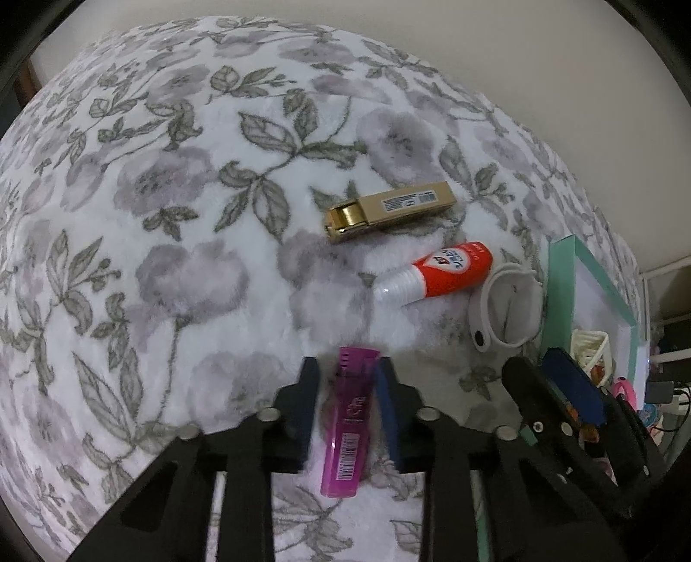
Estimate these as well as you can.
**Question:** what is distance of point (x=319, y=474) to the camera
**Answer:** 11.5cm

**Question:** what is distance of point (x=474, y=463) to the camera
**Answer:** 6.2cm

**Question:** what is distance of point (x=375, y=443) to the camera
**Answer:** 12.5cm

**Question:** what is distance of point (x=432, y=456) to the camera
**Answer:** 6.3cm

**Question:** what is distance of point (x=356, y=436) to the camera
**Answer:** 11.2cm

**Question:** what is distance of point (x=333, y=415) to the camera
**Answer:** 11.8cm

